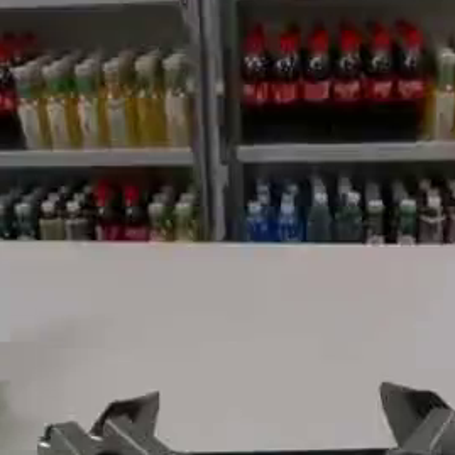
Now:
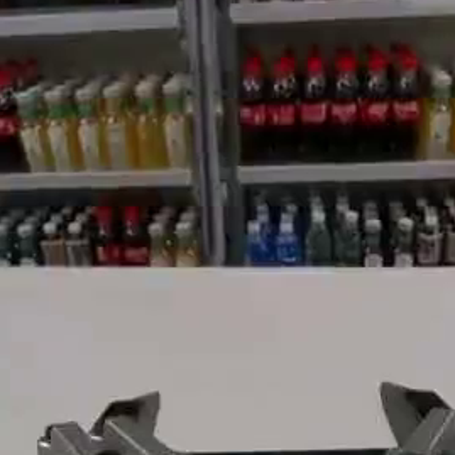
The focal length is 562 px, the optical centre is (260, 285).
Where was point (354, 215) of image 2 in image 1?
[356, 196]
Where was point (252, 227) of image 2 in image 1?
[253, 208]
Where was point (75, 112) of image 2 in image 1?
[73, 88]
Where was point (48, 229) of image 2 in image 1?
[46, 207]
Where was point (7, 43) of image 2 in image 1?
[4, 16]
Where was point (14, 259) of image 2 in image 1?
[11, 237]
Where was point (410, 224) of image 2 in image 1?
[412, 205]
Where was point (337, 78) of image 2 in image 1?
[340, 55]
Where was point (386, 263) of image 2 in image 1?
[388, 244]
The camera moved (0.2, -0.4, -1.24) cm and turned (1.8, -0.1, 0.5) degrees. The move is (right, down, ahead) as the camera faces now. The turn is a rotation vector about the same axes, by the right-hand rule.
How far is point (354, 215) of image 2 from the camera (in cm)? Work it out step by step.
Match in image 1: (356, 196)
Lens distortion: small
With the camera's turn undone = (356, 196) rotated by (-1.8, 0.1, -0.5) degrees = (356, 213)
Disparity in x = 356 - 354 = 2 px, too small to triangulate
Depth by eye ≈ 140.6 cm
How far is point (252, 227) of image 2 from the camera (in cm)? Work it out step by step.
Match in image 1: (253, 208)
Lens distortion: small
With the camera's turn undone = (253, 208) rotated by (-1.8, 0.1, -0.5) degrees = (253, 226)
Disparity in x = 253 - 252 = 1 px, too small to triangulate
Depth by eye ≈ 143.5 cm
